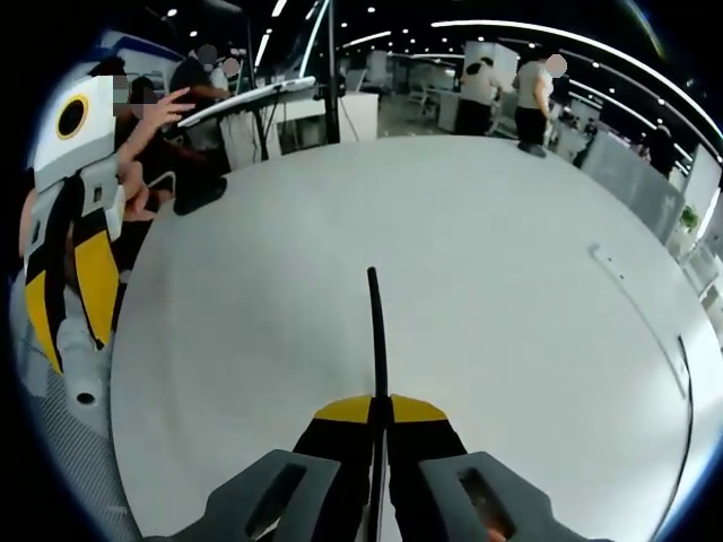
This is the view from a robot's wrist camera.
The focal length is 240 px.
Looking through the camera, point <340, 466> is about 5.4 centimeters away.
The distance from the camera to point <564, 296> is 17.7 centimeters.
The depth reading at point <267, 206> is 26.9 centimeters.
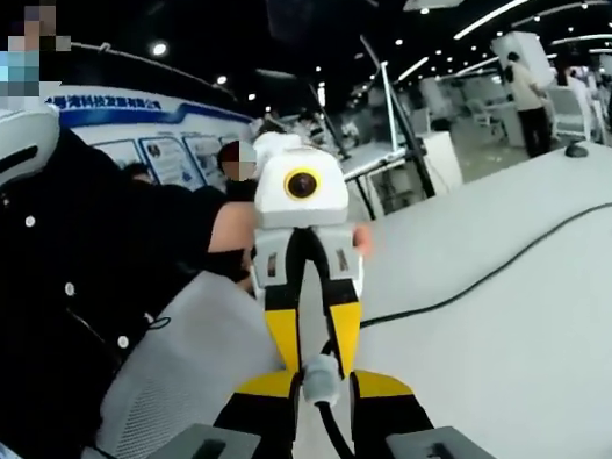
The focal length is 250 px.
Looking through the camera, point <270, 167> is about 18.9 centimeters away.
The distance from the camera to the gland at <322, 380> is 11.5 centimeters.
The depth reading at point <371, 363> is 25.2 centimeters.
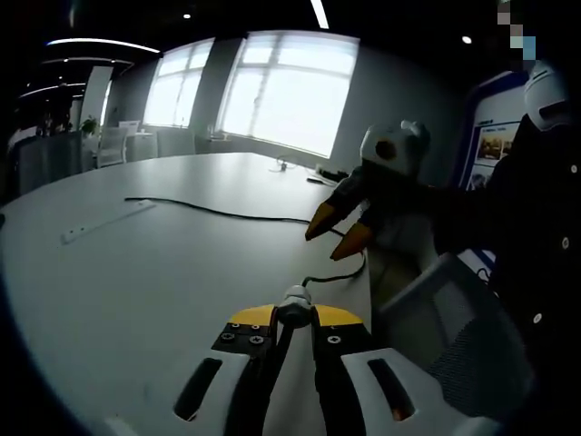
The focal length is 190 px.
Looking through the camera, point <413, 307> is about 25.2 centimeters away.
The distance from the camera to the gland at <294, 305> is 10.5 centimeters.
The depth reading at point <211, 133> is 267.3 centimeters.
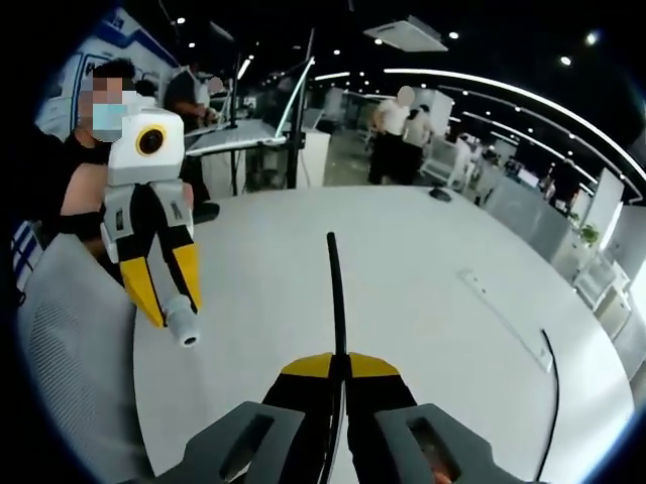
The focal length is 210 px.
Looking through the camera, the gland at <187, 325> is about 9.8 centimeters away.
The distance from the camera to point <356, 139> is 458.3 centimeters.
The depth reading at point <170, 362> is 17.6 centimeters.
